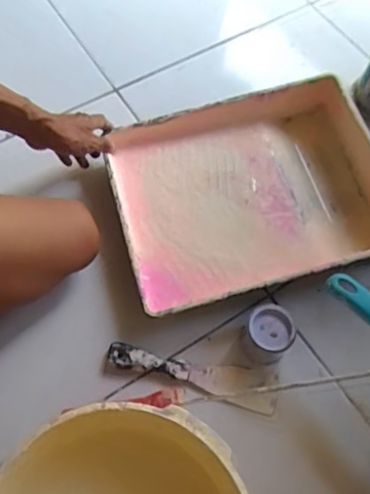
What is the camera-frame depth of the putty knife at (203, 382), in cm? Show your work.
Edge pixels: (109, 347), (276, 395)
True size across the line of sight ≈ 20.8 cm
Size in the image = √((276 - 109)² + (395 - 347)²) = 174 px
Focal length ≈ 520 px
Depth = focal length × true size / size in the image = 520 × 20.8 / 174 = 62.2 cm
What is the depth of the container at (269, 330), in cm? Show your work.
Edge pixels: (269, 303), (269, 365)
True size across the line of sight ≈ 7.3 cm
Size in the image = 365 - 303 = 62 px
Depth = focal length × true size / size in the image = 520 × 7.3 / 62 = 61.2 cm
